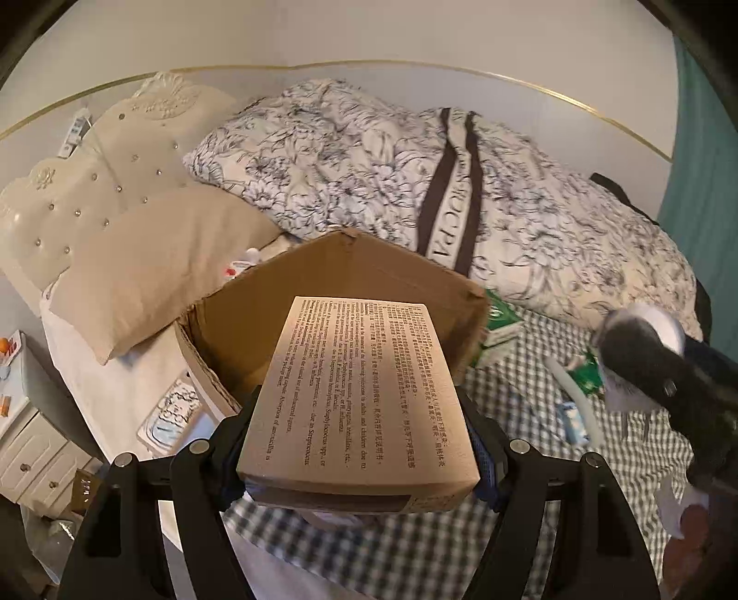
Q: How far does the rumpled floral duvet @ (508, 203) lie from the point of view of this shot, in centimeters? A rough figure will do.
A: approximately 50 cm
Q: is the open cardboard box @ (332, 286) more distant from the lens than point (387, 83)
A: nope
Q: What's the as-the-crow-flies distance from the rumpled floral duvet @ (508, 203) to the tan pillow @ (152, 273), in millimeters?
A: approximately 682 mm
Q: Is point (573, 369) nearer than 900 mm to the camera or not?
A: yep
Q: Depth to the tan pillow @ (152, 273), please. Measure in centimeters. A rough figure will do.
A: approximately 37 cm
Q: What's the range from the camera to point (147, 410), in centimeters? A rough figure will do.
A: approximately 29 cm
